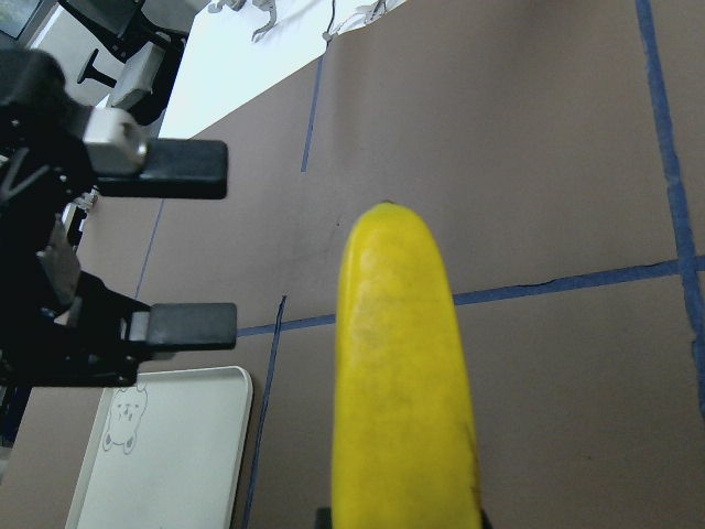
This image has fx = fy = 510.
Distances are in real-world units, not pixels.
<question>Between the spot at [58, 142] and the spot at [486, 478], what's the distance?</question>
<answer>Approx. 0.329 meters.</answer>
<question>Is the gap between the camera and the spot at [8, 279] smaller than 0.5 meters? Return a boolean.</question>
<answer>True</answer>
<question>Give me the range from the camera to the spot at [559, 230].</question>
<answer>Approx. 0.385 meters.</answer>
